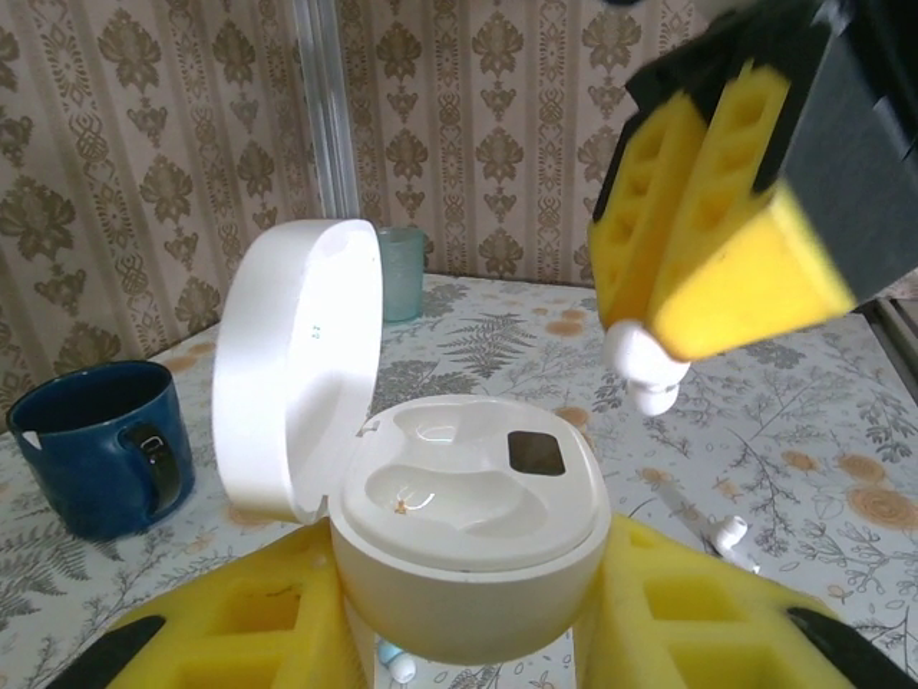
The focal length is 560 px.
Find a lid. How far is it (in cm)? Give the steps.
Pixel: (297, 451)
Edge pixels: (274, 517), (316, 220)
Size in pixels = √((316 - 274)² + (517 - 220)²) = 300 px
True size ≈ 4.1 cm
Depth = focal length × true size / size in pixels = 560 × 4.1 / 300 = 7.7 cm
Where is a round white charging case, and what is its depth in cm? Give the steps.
Pixel: (466, 508)
Edge pixels: (230, 292), (567, 627)
Size in pixels = √((567 - 230)² + (627 - 292)²) = 475 px
True size ≈ 5.7 cm
Depth = focal length × true size / size in pixels = 560 × 5.7 / 475 = 6.7 cm
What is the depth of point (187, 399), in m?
0.51
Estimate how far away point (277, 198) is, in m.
0.77
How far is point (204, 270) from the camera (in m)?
0.67
